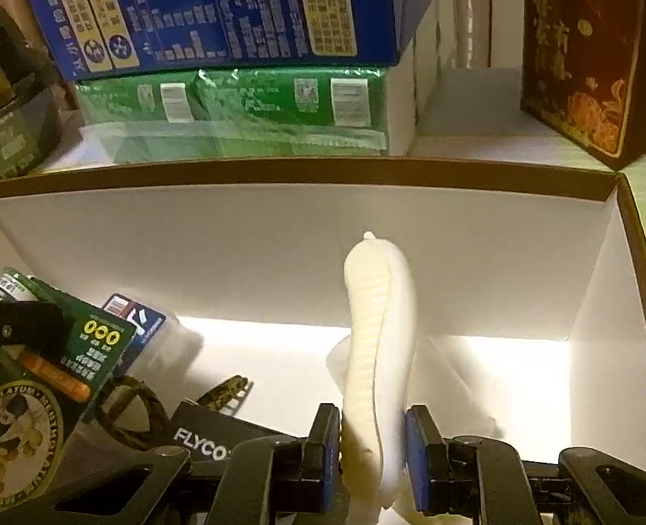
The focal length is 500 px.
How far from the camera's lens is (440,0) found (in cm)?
37.1

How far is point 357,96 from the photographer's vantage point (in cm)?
29.1

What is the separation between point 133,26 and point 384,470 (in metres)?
0.317

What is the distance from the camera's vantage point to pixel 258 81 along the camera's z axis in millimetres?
306

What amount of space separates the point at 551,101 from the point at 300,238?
0.240 m

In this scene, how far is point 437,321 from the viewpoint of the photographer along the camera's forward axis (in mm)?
254

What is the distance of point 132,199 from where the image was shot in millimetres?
231

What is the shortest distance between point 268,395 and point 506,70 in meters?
0.350

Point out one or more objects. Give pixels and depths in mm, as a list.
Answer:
- stacked milk cartons (230, 6): 274 mm

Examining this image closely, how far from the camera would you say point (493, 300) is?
0.231 metres

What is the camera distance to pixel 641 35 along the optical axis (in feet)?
0.793

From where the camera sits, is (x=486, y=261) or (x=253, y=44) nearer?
(x=486, y=261)

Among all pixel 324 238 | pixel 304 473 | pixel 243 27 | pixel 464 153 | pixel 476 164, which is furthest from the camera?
pixel 464 153

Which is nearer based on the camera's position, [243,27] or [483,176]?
[483,176]

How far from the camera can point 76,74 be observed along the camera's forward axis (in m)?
0.354

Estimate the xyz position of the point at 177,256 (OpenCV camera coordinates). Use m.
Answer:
(-0.075, -0.004, 0.257)

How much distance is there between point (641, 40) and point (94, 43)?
14.37 inches

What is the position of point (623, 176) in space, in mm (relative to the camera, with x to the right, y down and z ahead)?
(109, -33, 163)
